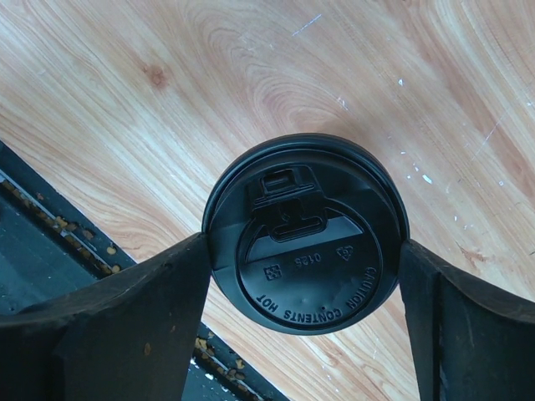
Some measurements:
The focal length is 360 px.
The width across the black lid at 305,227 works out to 0.08 meters.
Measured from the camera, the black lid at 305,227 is 0.14 meters away.
